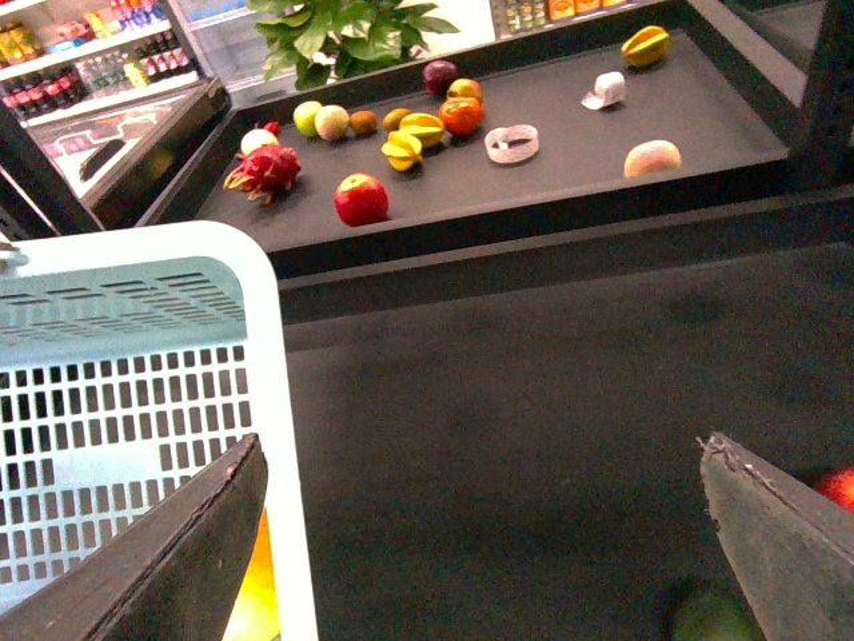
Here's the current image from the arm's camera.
Question: What left-right shift would put the TCP in line with the basket located at [143, 347]? In m, please. No need to be exact. Answer in a sentence.
Answer: In the left-right direction, the basket located at [143, 347] is displaced from the claw by 0.24 m left.

Question: how far is the basket located at [143, 347] in front of gripper along the direction its pointing
In m, please. No need to be exact. Answer in a sentence.
Answer: The gripper's remaining advance to be level with the basket located at [143, 347] is 0.29 m.

